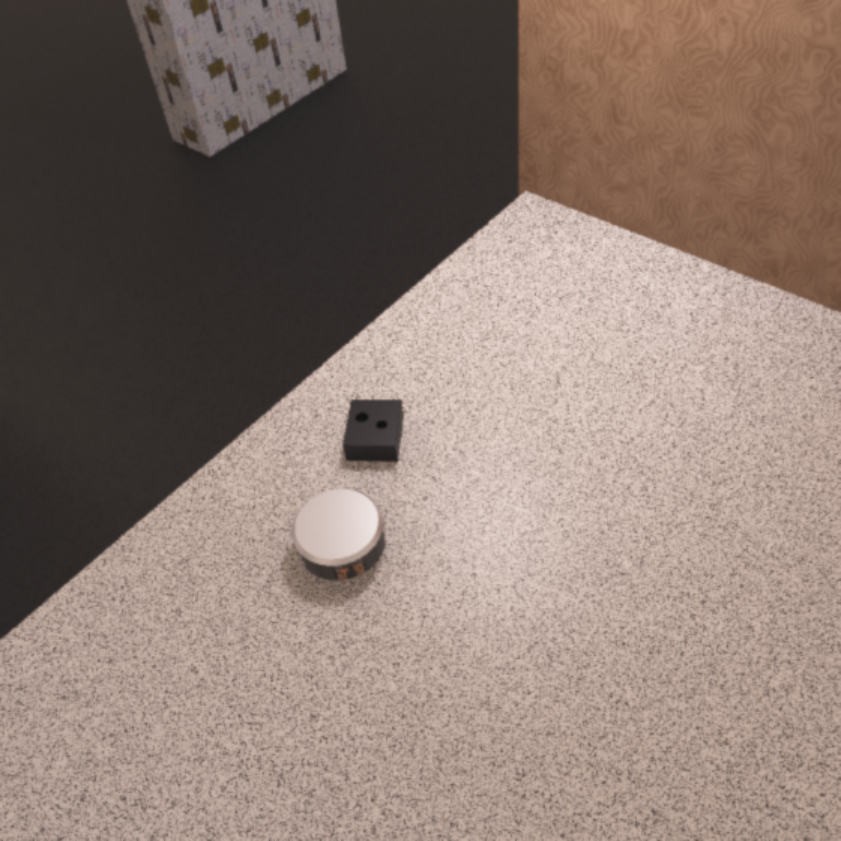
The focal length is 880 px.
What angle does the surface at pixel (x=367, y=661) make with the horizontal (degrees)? 0°
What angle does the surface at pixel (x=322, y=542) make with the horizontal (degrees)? 0°
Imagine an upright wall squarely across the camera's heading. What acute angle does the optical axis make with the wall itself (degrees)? 41°
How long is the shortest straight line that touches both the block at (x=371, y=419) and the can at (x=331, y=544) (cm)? 5.7 cm
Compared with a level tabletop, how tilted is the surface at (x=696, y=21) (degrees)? 90°
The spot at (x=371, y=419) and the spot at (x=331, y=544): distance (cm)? 15.7 cm
